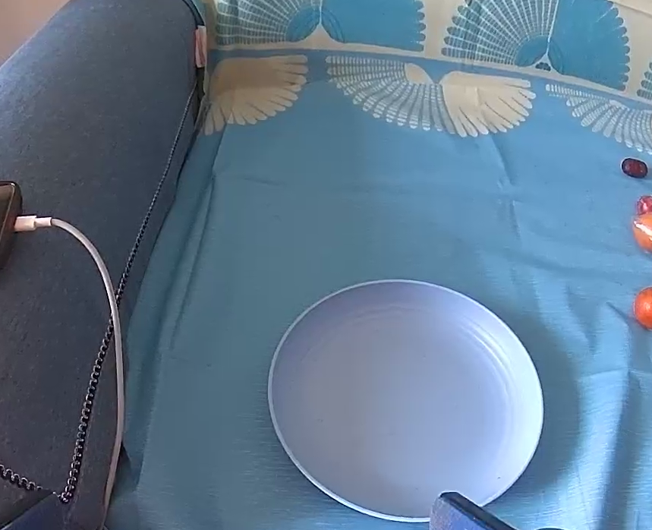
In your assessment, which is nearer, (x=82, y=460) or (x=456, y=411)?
(x=82, y=460)

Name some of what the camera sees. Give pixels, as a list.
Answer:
- white charging cable [118,350]

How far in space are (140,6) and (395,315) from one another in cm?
45.6

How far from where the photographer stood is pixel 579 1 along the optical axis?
64.2 centimetres

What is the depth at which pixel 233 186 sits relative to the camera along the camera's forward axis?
55.6 centimetres

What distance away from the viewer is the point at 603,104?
2.277 ft

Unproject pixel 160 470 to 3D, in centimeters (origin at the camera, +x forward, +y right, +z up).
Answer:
(33.9, -10.7, -13.3)

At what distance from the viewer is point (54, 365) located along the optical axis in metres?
0.307

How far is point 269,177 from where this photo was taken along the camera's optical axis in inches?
22.53

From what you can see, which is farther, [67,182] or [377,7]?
[377,7]

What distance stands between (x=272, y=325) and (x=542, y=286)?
244 millimetres

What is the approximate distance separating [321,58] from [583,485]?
1.901 ft

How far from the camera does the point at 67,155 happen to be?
1.271 feet

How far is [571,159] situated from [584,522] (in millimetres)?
428

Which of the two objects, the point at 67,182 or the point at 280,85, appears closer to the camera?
the point at 67,182

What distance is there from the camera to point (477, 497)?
33.6 centimetres

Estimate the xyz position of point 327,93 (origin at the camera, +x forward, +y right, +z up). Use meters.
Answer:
(0.691, 0.006, 0.217)

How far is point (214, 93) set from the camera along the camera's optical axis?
69.2 centimetres
